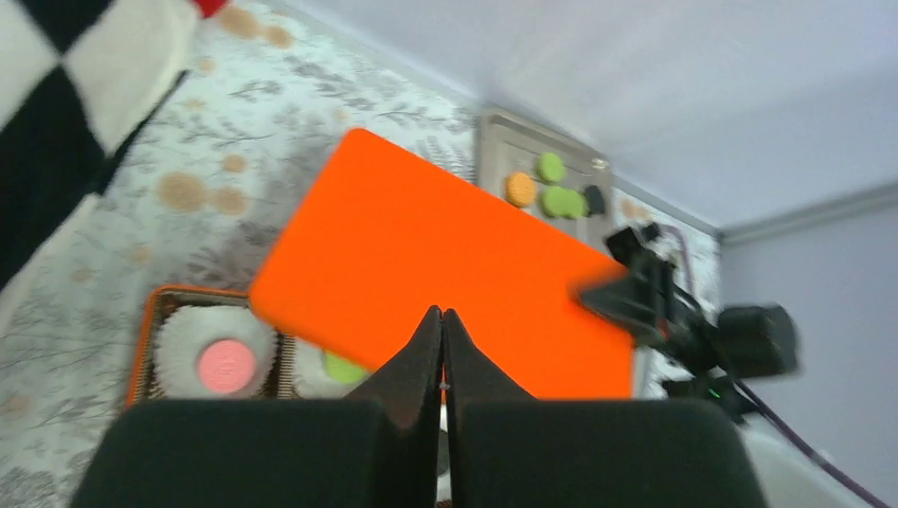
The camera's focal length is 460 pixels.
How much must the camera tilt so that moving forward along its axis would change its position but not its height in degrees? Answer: 55
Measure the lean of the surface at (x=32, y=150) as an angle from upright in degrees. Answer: 9
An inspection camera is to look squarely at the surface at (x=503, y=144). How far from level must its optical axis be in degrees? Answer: 89
